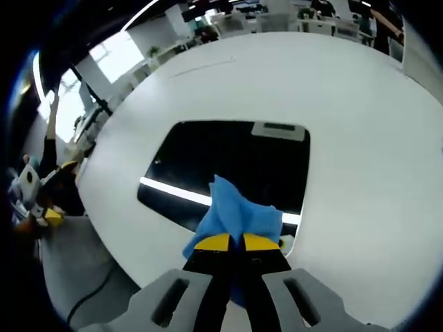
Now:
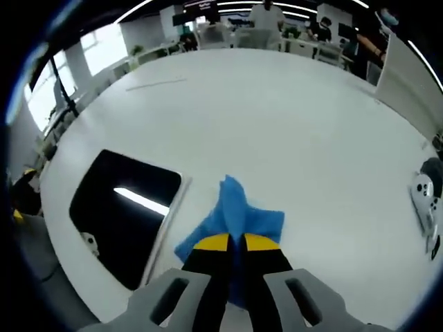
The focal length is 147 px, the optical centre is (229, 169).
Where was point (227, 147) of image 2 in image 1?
[317, 107]
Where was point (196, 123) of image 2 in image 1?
[278, 91]
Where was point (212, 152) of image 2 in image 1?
[308, 111]
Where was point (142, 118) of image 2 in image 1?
[210, 93]
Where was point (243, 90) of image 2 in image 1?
[298, 65]
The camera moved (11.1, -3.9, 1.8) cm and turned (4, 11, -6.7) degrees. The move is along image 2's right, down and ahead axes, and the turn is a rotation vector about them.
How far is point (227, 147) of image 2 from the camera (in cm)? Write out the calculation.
Match in image 1: (317, 107)
Lens distortion: too large to triangulate
Depth by eye ≈ 19.5 cm
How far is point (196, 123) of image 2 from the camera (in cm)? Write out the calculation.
Match in image 1: (278, 91)
Lens distortion: too large to triangulate
Depth by eye ≈ 23.1 cm
